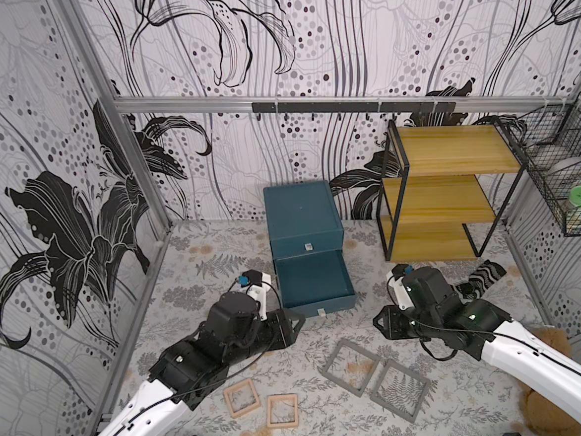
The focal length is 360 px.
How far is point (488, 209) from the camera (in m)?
1.025
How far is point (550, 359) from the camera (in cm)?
47.8
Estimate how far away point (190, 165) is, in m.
1.105
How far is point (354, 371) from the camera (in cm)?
90.4
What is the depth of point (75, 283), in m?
0.830
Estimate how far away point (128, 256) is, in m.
1.053
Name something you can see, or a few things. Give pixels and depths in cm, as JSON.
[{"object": "teal drawer cabinet", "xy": [291, 209], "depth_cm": 96.6}, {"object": "green lid in basket", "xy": [579, 195], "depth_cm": 80.5}, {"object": "black white striped sock", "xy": [487, 271], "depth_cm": 107.1}, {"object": "wooden metal shelf rack", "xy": [431, 187], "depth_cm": 107.5}]
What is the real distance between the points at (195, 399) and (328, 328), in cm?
52.3
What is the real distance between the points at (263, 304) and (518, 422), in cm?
64.8
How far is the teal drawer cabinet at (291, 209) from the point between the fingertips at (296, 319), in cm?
34.8
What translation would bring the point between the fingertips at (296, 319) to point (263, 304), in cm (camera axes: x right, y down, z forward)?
-5.3, -4.1, -8.4
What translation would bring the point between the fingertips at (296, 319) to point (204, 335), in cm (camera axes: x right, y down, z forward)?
-12.4, -0.9, -18.9
